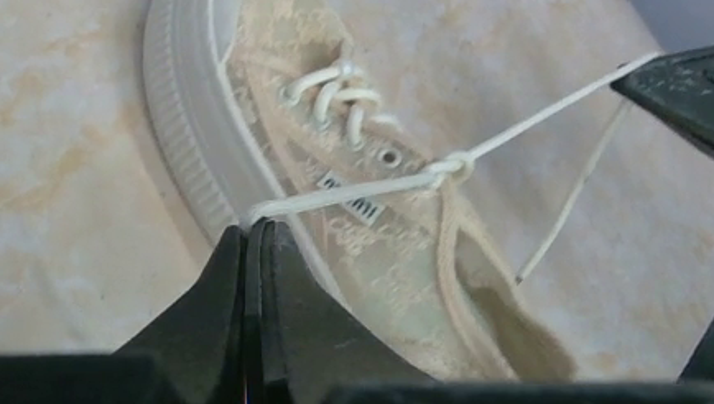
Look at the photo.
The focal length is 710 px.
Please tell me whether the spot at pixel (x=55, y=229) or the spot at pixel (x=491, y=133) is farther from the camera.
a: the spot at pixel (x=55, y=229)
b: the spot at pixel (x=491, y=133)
b
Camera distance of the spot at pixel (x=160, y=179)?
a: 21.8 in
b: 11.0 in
b
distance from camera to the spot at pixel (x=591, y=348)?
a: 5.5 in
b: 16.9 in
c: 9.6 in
b
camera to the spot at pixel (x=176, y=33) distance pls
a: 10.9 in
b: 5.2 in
a
